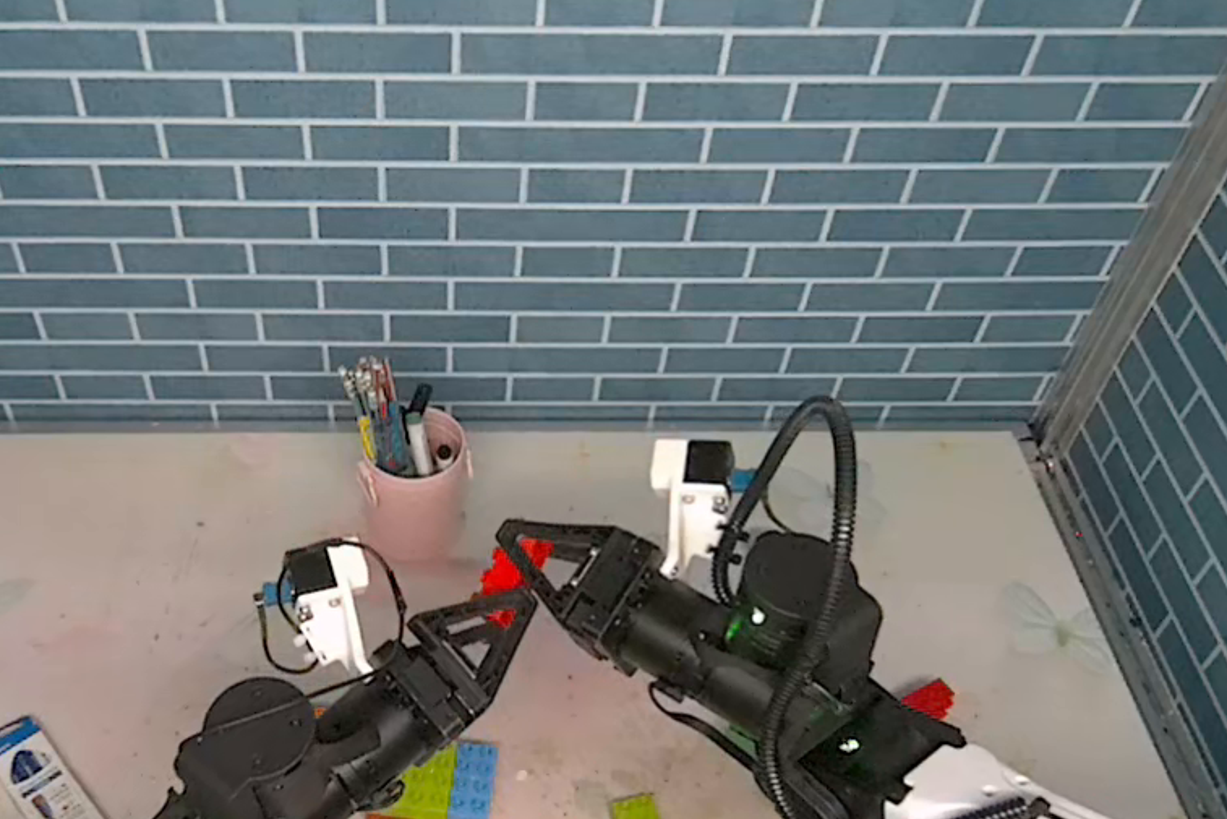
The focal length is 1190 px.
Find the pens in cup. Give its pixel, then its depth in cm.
(389, 432), 103.6 cm
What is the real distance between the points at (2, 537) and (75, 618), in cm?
12.8
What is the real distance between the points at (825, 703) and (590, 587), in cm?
14.8
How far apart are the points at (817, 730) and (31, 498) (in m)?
0.824
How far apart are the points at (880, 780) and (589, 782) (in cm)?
40.7
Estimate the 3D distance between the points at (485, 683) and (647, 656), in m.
0.096
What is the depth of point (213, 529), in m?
1.155
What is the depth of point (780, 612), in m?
0.589
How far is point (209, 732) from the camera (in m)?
0.597
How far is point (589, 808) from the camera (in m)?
0.968
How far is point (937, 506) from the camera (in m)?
1.190
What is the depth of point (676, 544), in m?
0.696
